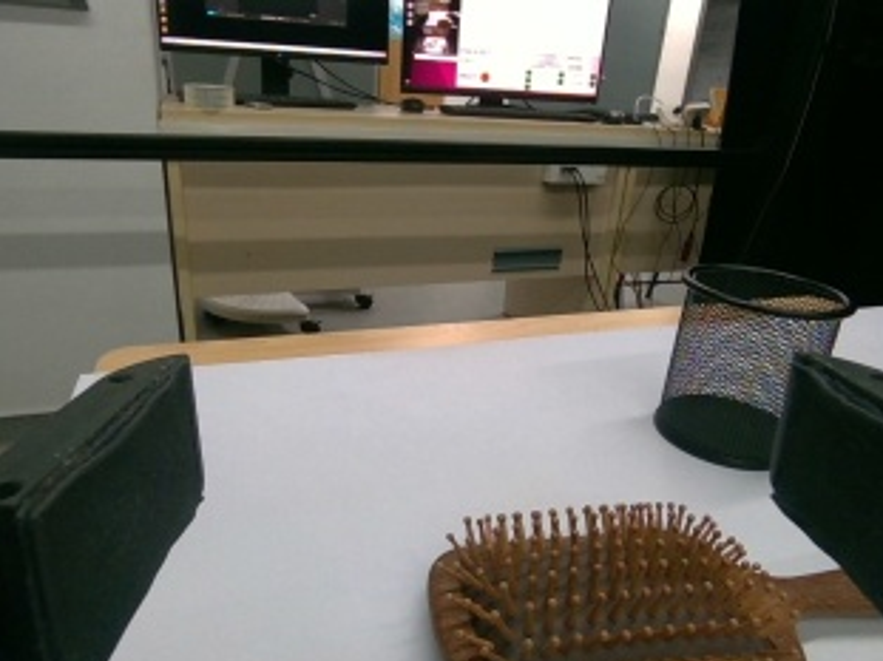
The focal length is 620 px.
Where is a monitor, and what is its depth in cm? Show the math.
Position in the image: (495, 49)
Edges: (404, 52), (600, 52)
Size in pixels = 600 − 404 = 196 px
Actual size ≈ 59.1 cm
Distance = focal length × actual size / size in pixels = 620 × 59.1 / 196 = 186.9 cm
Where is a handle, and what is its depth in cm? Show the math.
Position in the image: (824, 594)
Edges: (827, 571), (827, 617)
Size in pixels = 617 − 571 = 46 px
Actual size ≈ 1.8 cm
Distance = focal length × actual size / size in pixels = 620 × 1.8 / 46 = 24.3 cm
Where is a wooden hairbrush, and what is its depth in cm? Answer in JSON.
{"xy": [606, 591], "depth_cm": 22.8}
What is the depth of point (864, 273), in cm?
146.9
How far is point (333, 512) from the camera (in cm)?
29.8
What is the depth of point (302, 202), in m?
1.447
